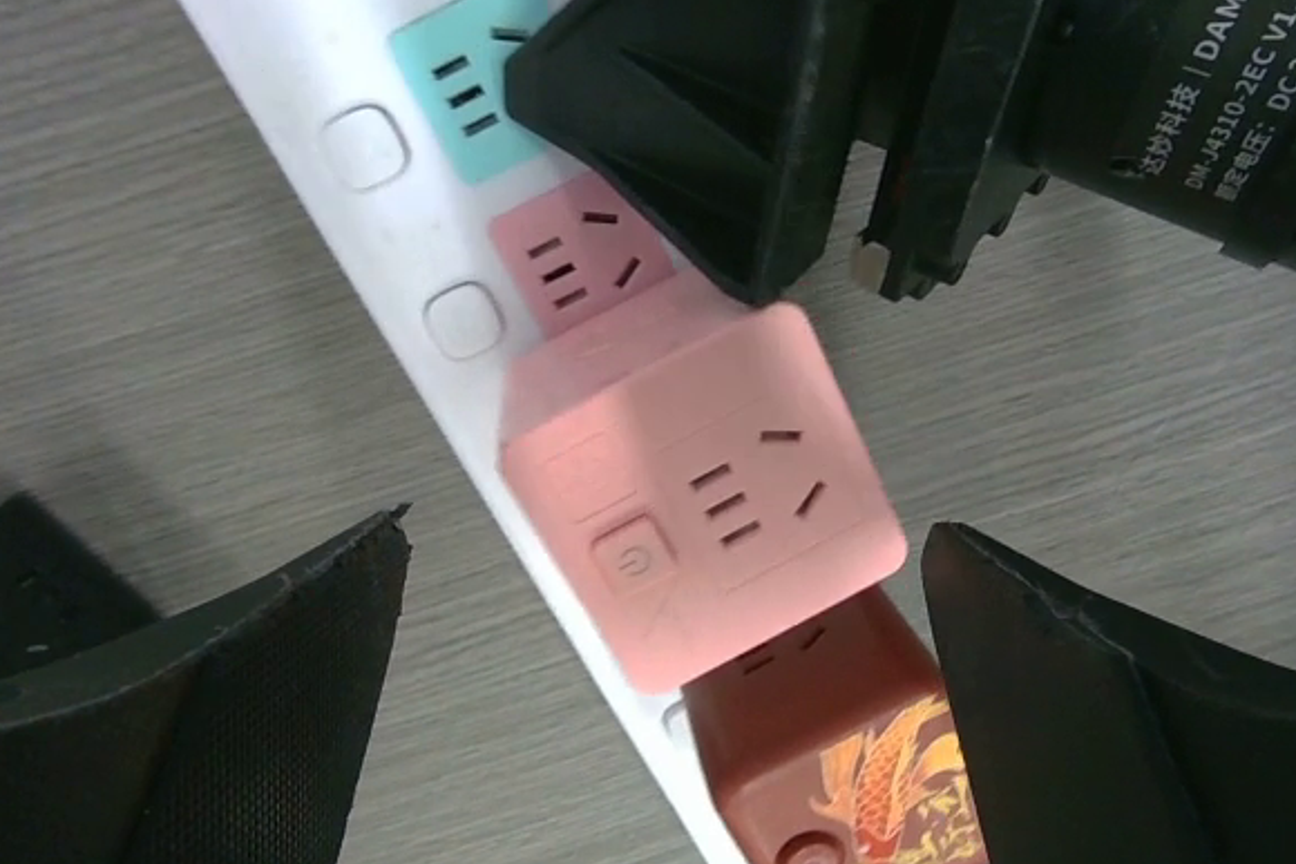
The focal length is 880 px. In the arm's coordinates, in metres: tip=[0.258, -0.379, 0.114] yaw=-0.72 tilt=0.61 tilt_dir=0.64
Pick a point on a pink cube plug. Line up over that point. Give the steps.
Pink cube plug: pixel (702, 485)
Spot straight below the gripper: (667, 524)
Gap right in the picture ≈ 0.006 m
Gap up in the picture ≈ 0.007 m
Picture right, in the arm's axes = (cos(yaw), sin(yaw)) = (cos(-0.72), sin(-0.72)) = (0.752, -0.659)
Picture up, in the arm's axes = (-sin(yaw), cos(yaw)) = (0.659, 0.752)
Move = gap right · picture right + gap up · picture up = 0.006 · (0.752, -0.659) + 0.007 · (0.659, 0.752) = (0.009, 0.001) m
Goal = tip + move = (0.258, -0.379) + (0.009, 0.001) = (0.267, -0.378) m
Length of the move = √(0.009² + 0.001²) = 0.009 m
Already lined up (within 0.02 m)? 0.009 < 0.02, so yes
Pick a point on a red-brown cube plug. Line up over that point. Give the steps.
Red-brown cube plug: pixel (859, 786)
Spot straight below the gripper: (667, 524)
Gap right in the picture ≈ 0.040 m
Gap up in the picture ≈ -0.062 m
Picture right, in the arm's axes = (cos(yaw), sin(yaw)) = (cos(-0.72), sin(-0.72)) = (0.752, -0.659)
Picture up, in the arm's axes = (-sin(yaw), cos(yaw)) = (0.659, 0.752)
Move = gap right · picture right + gap up · picture up = 0.040 · (0.752, -0.659) + (-0.062) · (0.659, 0.752) = (-0.011, -0.073) m
Goal = tip + move = (0.258, -0.379) + (-0.011, -0.073) = (0.247, -0.452) m
Length of the move = √((-0.011)² + (-0.073)²) = 0.074 m
Already lined up (within 0.02 m)? 0.074 ≥ 0.02, so no
